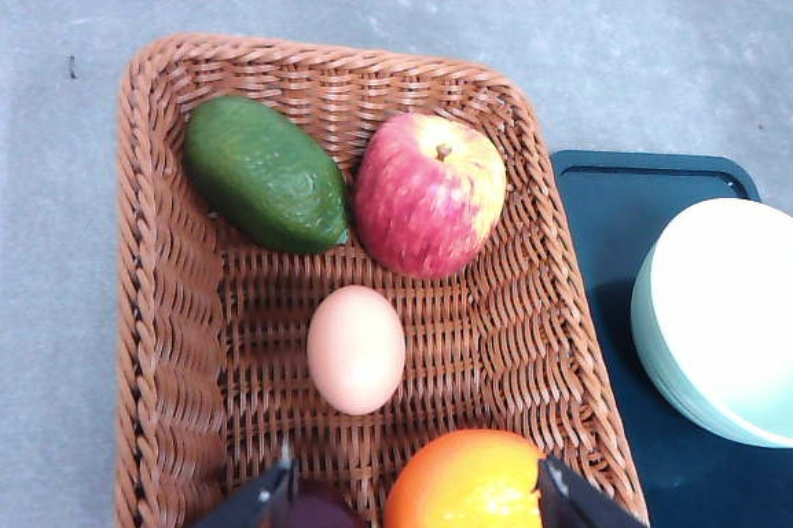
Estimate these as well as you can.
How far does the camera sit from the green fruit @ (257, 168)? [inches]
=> 10.6 in.
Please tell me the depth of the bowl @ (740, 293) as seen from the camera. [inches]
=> 14.9 in.
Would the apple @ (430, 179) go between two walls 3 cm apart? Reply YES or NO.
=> NO.
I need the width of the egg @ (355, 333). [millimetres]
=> 43 mm.
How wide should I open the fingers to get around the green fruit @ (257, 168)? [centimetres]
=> 5.2 cm.
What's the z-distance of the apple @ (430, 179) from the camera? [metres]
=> 0.268 m.
